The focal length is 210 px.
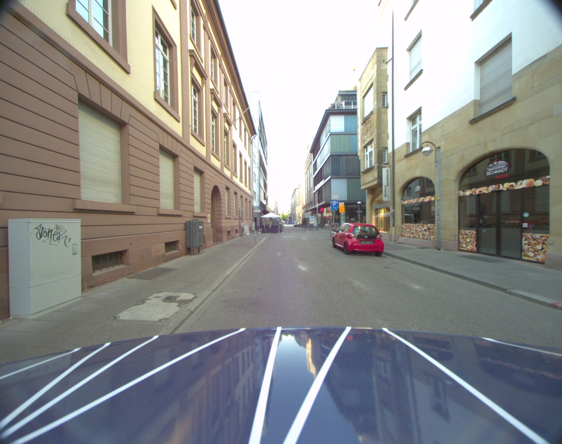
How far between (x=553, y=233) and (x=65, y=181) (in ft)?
37.6

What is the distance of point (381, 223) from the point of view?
15920 mm

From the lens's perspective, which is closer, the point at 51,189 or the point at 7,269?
the point at 7,269

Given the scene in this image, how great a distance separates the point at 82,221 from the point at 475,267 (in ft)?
35.1

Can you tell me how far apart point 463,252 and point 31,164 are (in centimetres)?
1282

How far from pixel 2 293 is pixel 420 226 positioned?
47.1 ft

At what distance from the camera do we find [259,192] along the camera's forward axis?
36.8 meters

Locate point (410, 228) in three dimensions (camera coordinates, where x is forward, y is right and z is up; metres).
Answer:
(11.89, 7.51, -0.37)

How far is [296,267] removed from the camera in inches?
288

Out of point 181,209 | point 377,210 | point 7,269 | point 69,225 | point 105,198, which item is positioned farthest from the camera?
point 377,210

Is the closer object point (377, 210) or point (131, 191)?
point (131, 191)

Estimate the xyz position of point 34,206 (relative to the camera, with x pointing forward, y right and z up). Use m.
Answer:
(3.40, -4.11, 0.25)

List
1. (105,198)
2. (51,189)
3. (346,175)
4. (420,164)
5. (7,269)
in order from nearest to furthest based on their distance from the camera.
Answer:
(7,269) → (51,189) → (105,198) → (420,164) → (346,175)

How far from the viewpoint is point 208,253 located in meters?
10.0

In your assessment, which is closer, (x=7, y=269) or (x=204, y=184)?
(x=7, y=269)

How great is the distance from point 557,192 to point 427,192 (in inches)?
321

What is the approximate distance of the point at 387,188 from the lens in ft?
44.2

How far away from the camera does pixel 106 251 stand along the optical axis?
4702 millimetres

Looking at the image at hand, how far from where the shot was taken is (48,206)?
3615 mm

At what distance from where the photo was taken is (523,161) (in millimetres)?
7782

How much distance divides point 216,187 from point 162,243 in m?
6.66

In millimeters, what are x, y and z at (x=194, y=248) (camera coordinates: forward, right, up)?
(8458, -3573, -1106)

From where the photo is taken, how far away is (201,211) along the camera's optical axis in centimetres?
1080
